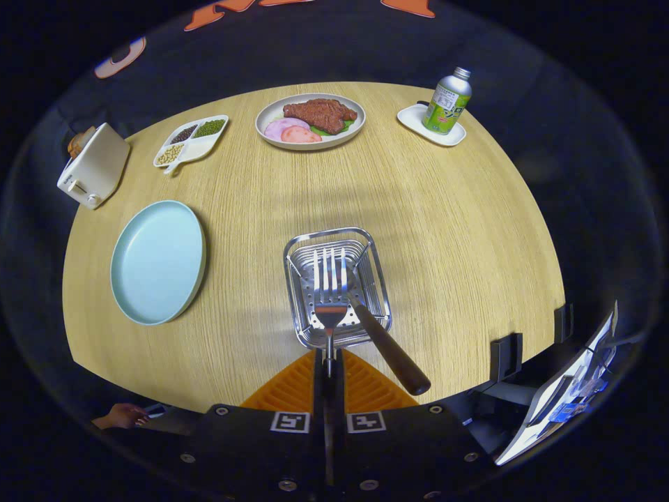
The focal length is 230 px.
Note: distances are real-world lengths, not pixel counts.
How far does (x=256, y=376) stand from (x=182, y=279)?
180 mm

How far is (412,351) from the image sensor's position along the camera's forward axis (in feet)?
0.79

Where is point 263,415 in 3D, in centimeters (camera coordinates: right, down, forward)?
(-2.6, 6.9, 5.9)

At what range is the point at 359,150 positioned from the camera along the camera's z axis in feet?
1.14

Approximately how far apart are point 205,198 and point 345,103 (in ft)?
1.12

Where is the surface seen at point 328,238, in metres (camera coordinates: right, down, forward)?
(-0.007, -0.019, 0.290)

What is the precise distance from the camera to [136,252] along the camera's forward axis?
275mm

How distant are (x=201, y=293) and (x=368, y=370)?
25.3 cm

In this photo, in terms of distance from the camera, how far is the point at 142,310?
0.800 feet

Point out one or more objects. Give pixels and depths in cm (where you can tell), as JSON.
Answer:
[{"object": "light blue plate", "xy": [157, 261], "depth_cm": 27.5}, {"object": "round wooden table", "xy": [470, 230], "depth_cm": 29.7}, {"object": "white toaster", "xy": [93, 166]}, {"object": "dark brown handle", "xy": [393, 351]}, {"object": "fork", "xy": [330, 293]}, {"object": "white coaster", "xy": [454, 139], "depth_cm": 36.9}]

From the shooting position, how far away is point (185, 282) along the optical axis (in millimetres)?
264

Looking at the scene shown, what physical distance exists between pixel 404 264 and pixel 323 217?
0.415ft

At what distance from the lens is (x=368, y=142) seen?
35.6 cm

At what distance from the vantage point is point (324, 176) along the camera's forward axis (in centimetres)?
32.6

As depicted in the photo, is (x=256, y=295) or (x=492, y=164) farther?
(x=492, y=164)

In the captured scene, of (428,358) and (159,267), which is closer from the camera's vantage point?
(428,358)

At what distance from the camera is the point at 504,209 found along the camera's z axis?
0.32 m

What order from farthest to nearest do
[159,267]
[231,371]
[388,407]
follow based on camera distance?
[159,267]
[231,371]
[388,407]
